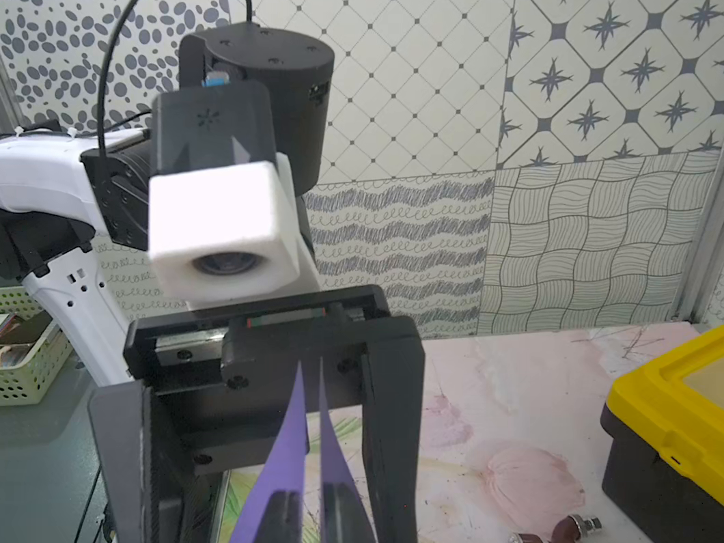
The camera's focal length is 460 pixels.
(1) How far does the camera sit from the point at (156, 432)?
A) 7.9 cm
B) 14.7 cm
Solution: B
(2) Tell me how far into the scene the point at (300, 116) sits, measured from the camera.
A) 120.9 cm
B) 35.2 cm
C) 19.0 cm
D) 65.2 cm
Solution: C
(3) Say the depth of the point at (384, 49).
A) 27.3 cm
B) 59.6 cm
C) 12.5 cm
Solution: B
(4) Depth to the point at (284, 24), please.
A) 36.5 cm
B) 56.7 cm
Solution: B
